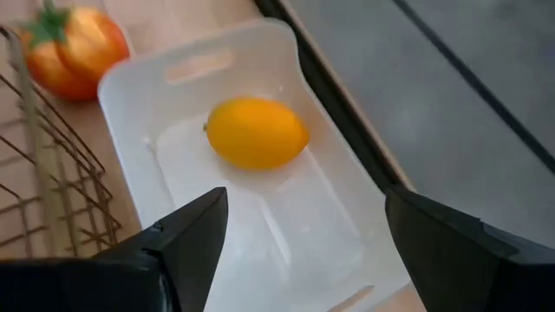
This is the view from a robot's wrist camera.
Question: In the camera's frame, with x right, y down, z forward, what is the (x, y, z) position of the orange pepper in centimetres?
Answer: (-16.0, -8.6, 22.0)

